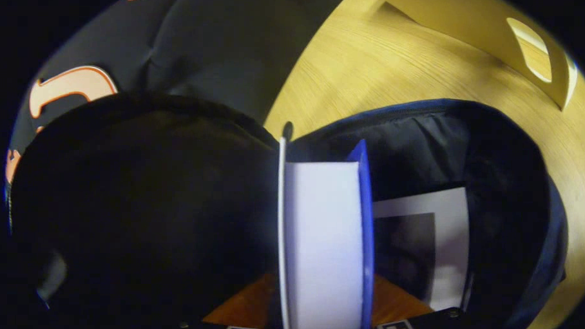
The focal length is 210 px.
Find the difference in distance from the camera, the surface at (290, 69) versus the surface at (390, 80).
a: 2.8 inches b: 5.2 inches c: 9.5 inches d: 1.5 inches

c

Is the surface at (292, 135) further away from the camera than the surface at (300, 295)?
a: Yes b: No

a

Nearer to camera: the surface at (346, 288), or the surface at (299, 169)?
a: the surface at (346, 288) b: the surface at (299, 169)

a

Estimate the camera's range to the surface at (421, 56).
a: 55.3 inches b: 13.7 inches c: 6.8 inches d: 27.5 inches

c

